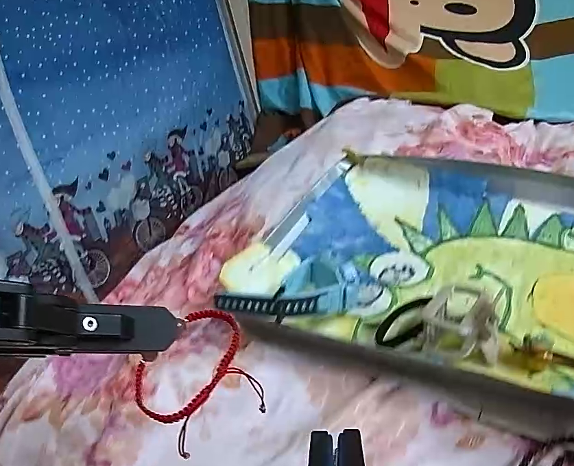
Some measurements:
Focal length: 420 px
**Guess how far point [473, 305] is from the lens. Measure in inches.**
10.6

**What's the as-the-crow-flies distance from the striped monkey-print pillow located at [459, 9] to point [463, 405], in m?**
1.401

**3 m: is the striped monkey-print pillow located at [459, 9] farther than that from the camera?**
no

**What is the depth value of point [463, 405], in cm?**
24.1

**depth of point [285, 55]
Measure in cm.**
144.0

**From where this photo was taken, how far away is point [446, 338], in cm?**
26.0

